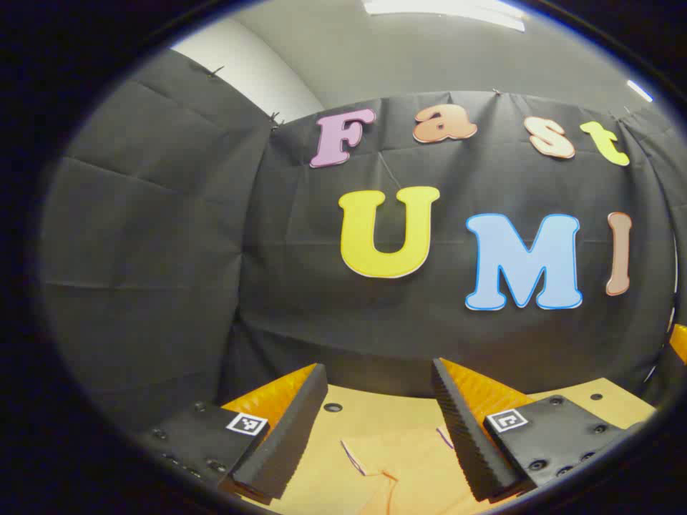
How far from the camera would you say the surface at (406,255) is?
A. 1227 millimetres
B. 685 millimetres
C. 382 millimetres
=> B
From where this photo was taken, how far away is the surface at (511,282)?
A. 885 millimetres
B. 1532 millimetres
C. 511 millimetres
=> C
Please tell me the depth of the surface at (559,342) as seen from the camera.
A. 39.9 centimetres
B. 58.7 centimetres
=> A
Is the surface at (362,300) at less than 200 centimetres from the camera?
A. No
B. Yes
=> B
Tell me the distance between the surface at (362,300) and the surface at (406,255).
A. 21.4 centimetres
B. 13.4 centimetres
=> A
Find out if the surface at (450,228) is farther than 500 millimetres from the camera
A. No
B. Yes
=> B
